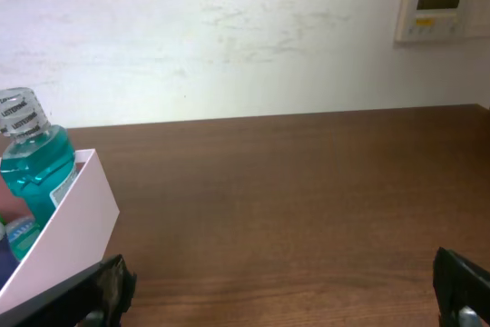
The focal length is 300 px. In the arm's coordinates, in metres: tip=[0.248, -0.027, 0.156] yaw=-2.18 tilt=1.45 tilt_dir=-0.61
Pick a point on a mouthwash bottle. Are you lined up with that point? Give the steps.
Mouthwash bottle: at (38, 162)
Where the gripper would land, going straight down: below the image
Gap right in the image ~ -0.191 m
Gap up in the image ~ 0.140 m
Image right, in the arm's axes = (cos(yaw), sin(yaw)) = (cos(-2.18), sin(-2.18)) = (-0.572, -0.820)
Image up, in the arm's axes = (-sin(yaw), cos(yaw)) = (0.820, -0.572)
Move = gap right * image right + gap up * image up = -0.191 * (-0.572, -0.820) + 0.140 * (0.820, -0.572) = (0.224, 0.077) m
New position = tip + move = (0.248, -0.027) + (0.224, 0.077) = (0.472, 0.050) m
Length of the move = sqrt(0.224**2 + 0.077**2) = 0.237 m
Lined up (within 0.02 m)? 0.237 >= 0.02, so no
